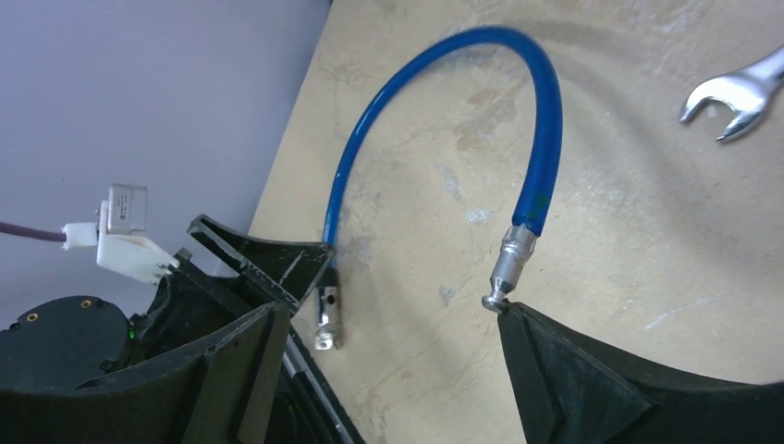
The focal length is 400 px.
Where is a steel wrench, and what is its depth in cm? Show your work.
Location: (741, 92)
Edges: (727, 73), (752, 127)
Size in the image = sqrt((752 - 727)**2 + (127 - 73)**2) = 60 px
True size ~ 3.2 cm
Depth = focal length * true size / size in the image = 400 * 3.2 / 60 = 21.3 cm
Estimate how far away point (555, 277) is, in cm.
27.3
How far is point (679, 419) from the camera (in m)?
0.05
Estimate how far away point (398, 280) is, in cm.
37.4
